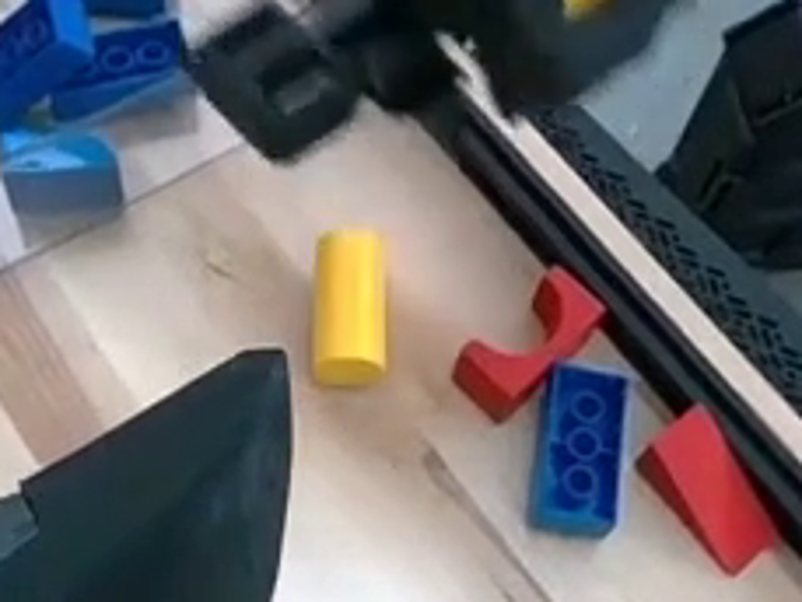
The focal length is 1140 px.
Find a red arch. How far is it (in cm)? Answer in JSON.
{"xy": [555, 316], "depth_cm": 48.7}
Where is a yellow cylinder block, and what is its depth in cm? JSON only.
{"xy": [348, 309], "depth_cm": 46.3}
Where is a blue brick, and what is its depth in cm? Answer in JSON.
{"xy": [572, 442], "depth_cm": 45.9}
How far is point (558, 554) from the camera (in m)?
0.448
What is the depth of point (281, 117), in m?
0.336
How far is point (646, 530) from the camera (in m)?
0.459
